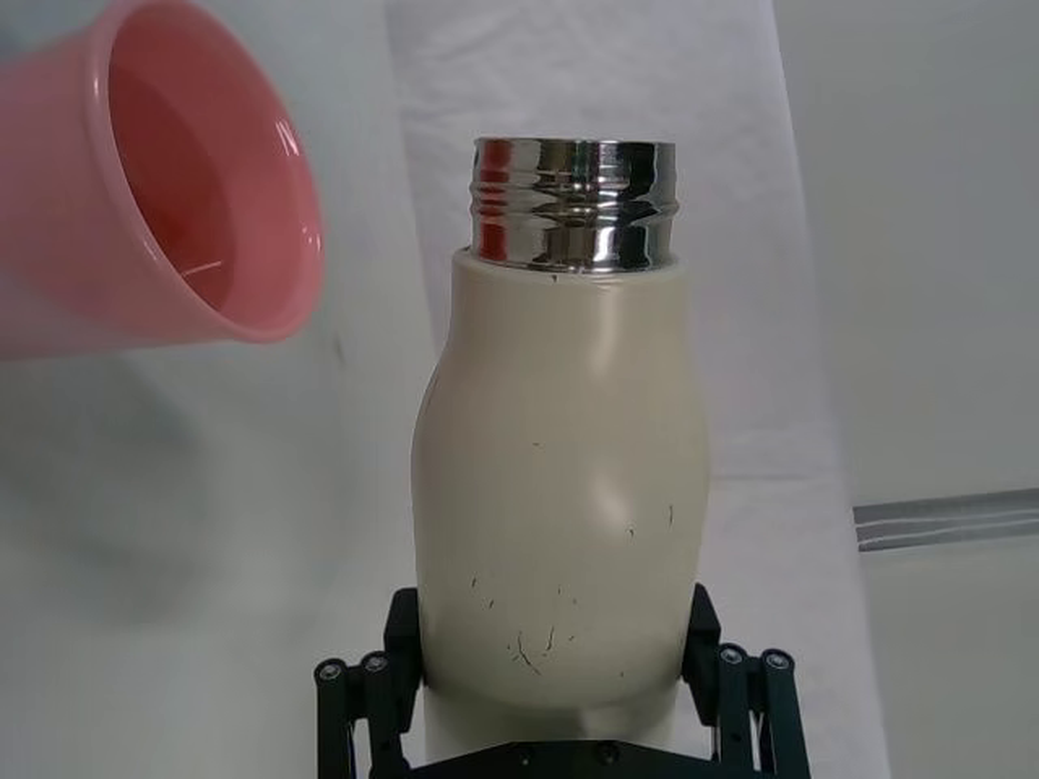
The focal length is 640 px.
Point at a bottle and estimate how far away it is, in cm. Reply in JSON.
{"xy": [560, 447], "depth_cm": 11.7}
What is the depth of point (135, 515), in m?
0.195
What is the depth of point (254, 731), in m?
0.231
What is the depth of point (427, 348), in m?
0.490
